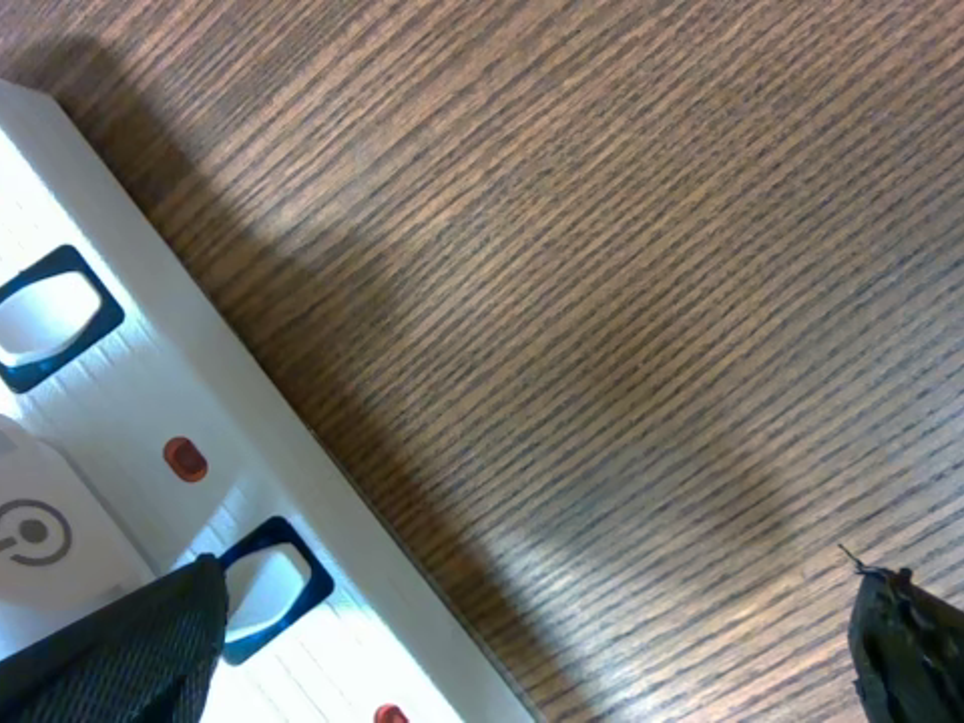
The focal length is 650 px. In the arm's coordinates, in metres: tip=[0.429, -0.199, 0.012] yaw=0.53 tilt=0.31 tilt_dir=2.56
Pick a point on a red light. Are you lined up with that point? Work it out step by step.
Red light: pixel (181, 454)
Where the gripper would land: (557, 533)
Offset right in the picture ≈ -0.058 m
Offset up in the picture ≈ 0.018 m
Picture right, in the arm's axes = (cos(yaw), sin(yaw)) = (cos(0.53), sin(0.53)) = (0.863, 0.506)
Picture up, in the arm's axes = (-sin(yaw), cos(yaw)) = (-0.506, 0.863)
Move = offset right * picture right + offset up * picture up = -0.058 * (0.863, 0.506) + 0.018 * (-0.506, 0.863) = (-0.059, -0.014) m
Target = tip + move = (0.429, -0.199) + (-0.059, -0.014) = (0.370, -0.213) m
Distance to move = sqrt((-0.059)^2 + (-0.014)^2) = 0.061 m
Lined up (within 0.02 m)? 0.061 >= 0.02, so no
